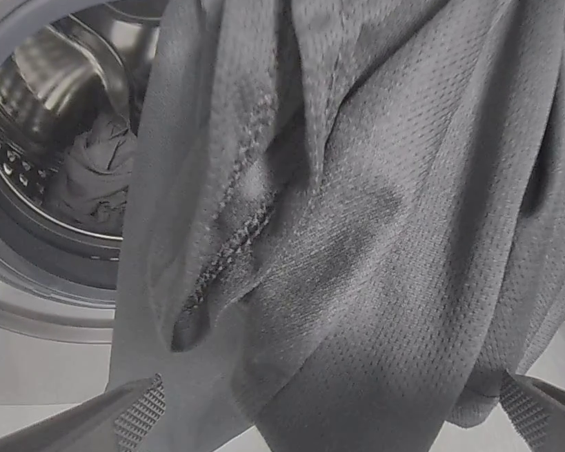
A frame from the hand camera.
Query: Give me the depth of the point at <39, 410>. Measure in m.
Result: 0.464 meters
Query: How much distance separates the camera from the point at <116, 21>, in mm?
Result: 407 millimeters
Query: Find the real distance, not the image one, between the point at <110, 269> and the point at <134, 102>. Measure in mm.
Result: 254 millimeters
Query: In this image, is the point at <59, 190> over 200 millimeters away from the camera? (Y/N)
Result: Y
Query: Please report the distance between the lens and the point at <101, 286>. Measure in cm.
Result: 34.0 centimeters
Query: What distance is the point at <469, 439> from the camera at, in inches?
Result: 34.3 inches
